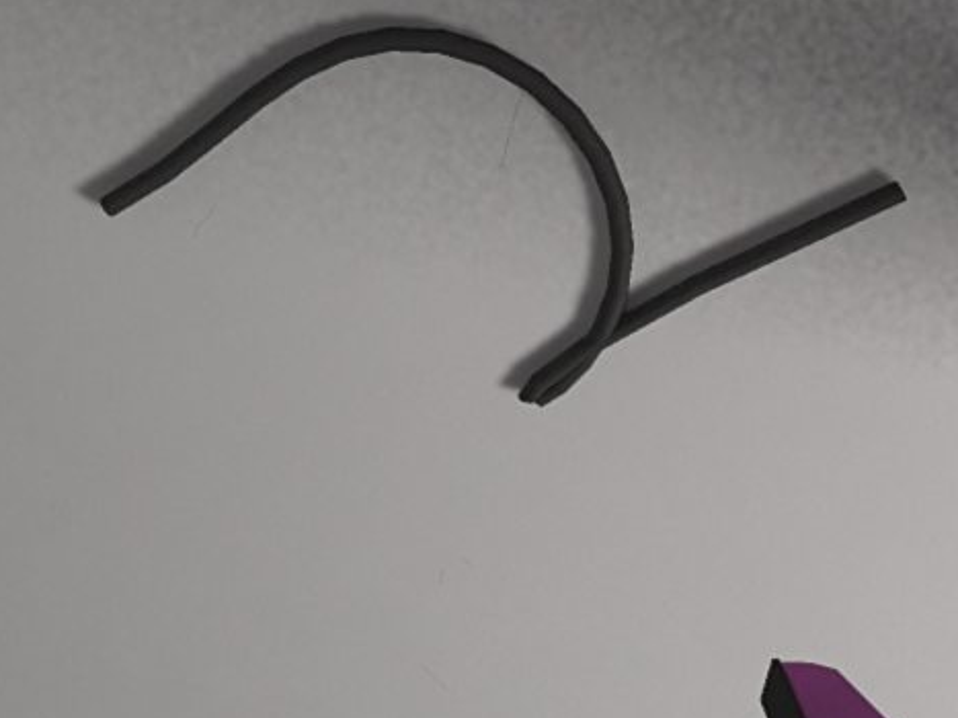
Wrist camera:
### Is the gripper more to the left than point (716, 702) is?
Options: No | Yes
Yes

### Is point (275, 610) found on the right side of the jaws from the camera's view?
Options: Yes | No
No

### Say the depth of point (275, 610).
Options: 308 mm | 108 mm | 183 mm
308 mm

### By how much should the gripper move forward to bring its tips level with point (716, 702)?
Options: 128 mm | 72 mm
128 mm

